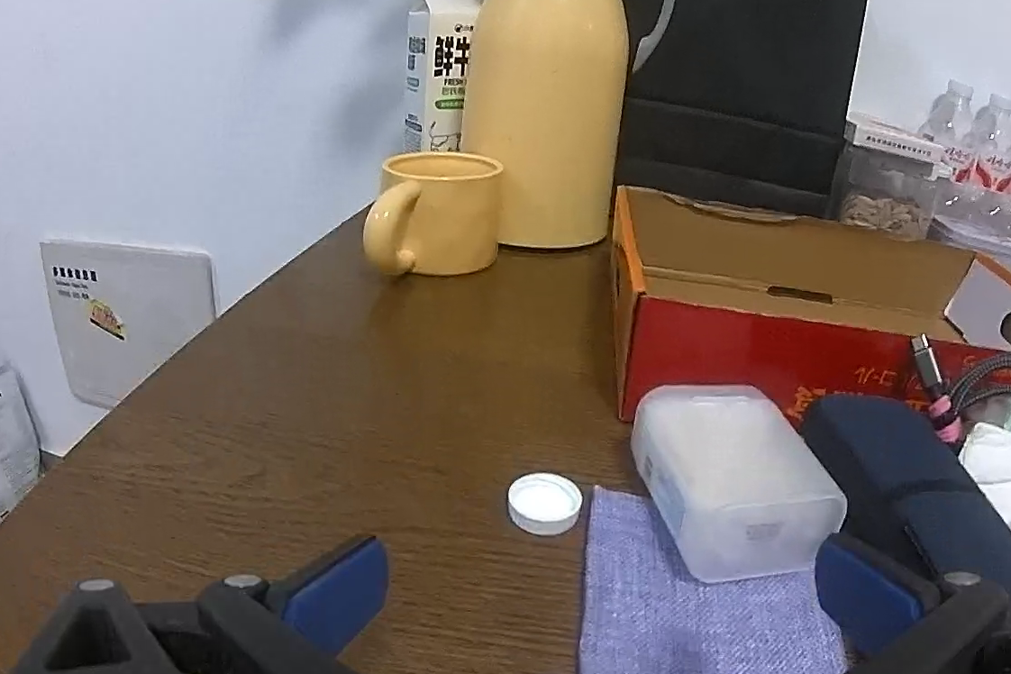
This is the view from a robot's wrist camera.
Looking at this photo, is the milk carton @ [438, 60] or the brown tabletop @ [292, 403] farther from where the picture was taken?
milk carton

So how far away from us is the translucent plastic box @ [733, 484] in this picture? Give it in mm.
246

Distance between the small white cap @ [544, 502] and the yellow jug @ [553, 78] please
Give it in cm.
36.9

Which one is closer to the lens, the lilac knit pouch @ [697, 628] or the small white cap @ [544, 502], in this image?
lilac knit pouch

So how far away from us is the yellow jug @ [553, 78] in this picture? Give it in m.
0.501

